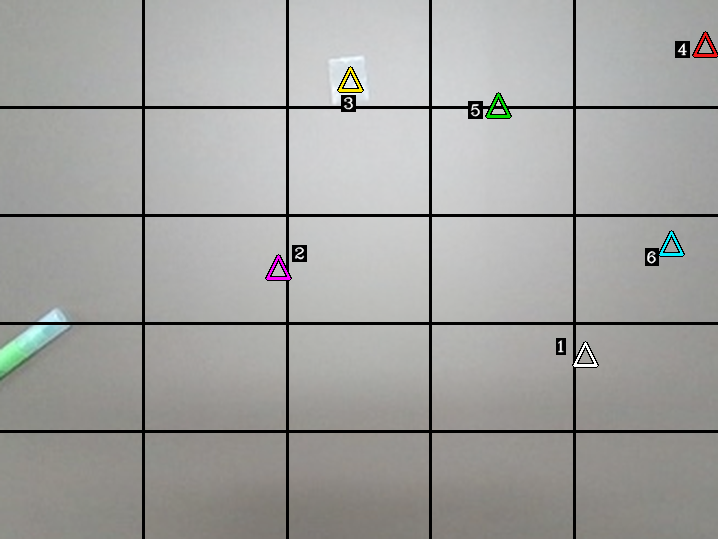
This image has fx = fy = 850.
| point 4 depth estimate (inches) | 21.7 |
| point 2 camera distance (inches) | 22.4 |
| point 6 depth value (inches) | 22.1 |
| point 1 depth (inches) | 22.3 |
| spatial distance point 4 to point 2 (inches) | 12.4 |
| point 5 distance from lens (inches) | 22.0 |
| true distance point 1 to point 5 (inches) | 6.9 |
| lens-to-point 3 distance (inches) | 22.1 |
